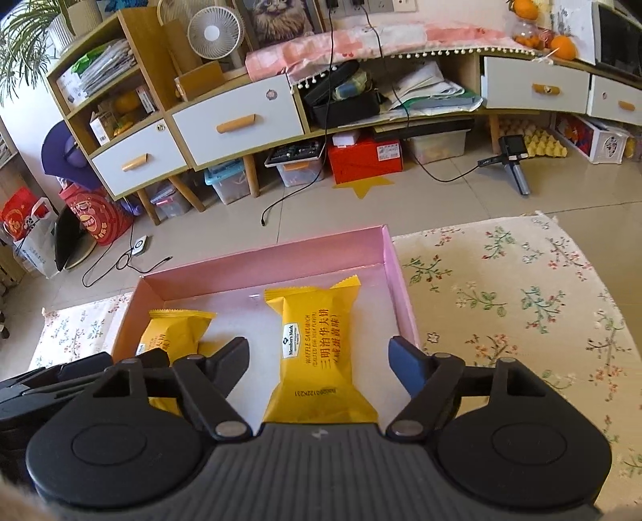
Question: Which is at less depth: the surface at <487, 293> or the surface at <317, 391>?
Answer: the surface at <317, 391>

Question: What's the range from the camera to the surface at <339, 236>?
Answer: 9.7 in

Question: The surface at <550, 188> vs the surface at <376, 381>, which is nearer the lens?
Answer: the surface at <376, 381>

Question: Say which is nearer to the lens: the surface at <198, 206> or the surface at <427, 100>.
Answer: the surface at <427, 100>

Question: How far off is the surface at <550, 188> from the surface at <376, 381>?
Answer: 37.2 in

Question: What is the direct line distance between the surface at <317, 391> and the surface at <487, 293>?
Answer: 6.4 in

